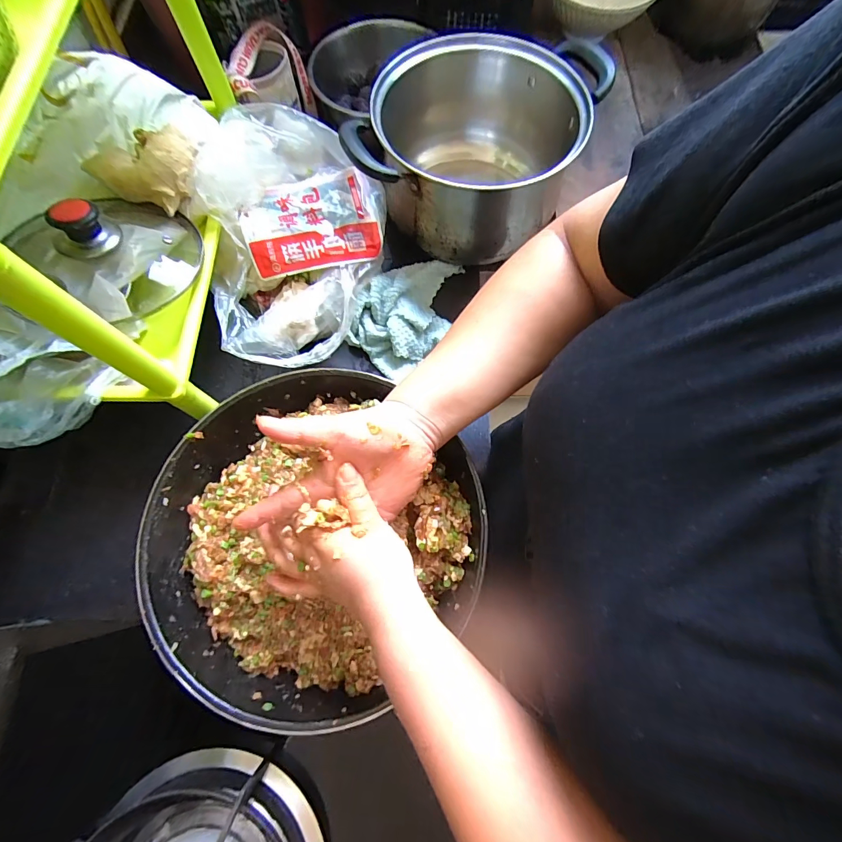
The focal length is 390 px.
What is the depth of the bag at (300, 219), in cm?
45.6
